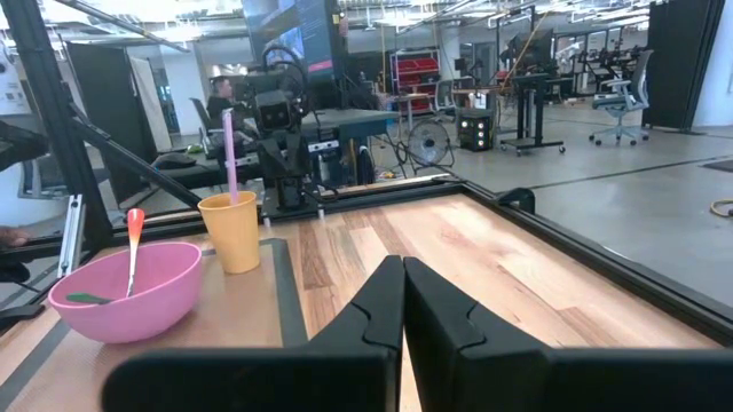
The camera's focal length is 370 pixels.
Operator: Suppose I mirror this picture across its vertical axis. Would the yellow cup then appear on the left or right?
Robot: right
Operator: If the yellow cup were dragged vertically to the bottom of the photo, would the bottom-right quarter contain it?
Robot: no
